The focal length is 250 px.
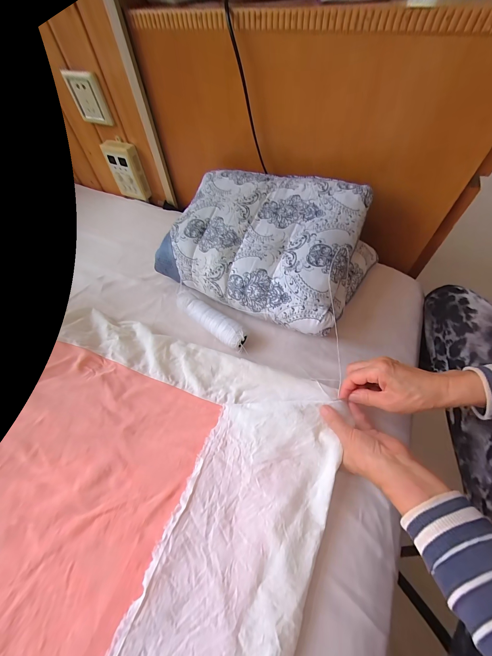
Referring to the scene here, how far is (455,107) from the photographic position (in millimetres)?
379

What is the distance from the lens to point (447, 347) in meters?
0.405

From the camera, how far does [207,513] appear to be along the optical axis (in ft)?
0.993

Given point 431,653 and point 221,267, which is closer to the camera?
point 221,267

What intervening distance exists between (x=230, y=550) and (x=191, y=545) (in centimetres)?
4.5

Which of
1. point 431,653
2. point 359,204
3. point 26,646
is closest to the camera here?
point 26,646

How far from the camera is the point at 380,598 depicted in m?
0.267

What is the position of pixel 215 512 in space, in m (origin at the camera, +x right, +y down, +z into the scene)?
(-0.036, 0.222, 0.304)

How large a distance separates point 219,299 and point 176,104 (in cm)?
39.7

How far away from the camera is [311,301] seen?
0.362m

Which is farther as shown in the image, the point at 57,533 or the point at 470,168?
the point at 470,168

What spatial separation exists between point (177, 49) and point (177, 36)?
0.014 m

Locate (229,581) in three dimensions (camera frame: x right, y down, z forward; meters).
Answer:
(-0.017, 0.269, 0.267)

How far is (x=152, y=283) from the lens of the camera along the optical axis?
520 millimetres

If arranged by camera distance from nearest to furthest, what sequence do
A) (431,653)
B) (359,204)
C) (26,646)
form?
(26,646) → (359,204) → (431,653)

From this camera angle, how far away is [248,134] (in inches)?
18.84

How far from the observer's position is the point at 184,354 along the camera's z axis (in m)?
0.414

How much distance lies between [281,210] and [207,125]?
25.2 cm

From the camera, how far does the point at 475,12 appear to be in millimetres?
278

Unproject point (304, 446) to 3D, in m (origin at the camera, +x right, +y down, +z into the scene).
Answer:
(0.077, 0.155, 0.329)

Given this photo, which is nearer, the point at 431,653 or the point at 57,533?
the point at 57,533

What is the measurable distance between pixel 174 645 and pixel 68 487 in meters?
0.204

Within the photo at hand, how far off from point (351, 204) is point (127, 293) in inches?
17.36
